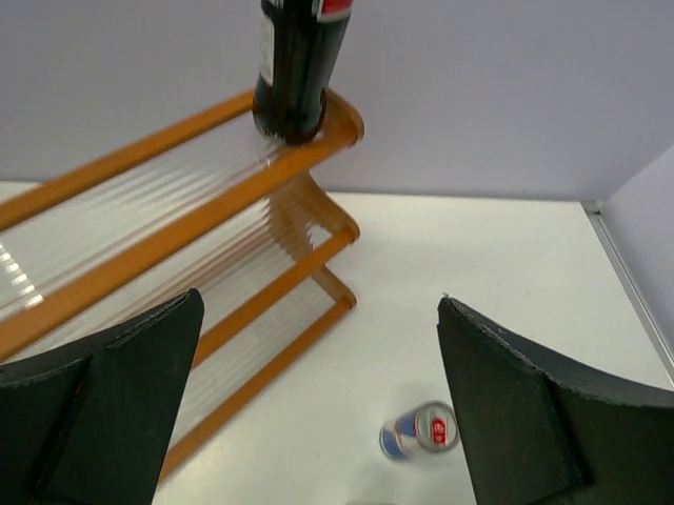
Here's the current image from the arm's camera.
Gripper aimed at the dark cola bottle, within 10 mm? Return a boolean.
false
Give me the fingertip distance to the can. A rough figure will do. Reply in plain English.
Something like 337 mm.
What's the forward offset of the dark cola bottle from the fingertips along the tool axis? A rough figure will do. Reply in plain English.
Around 209 mm forward.
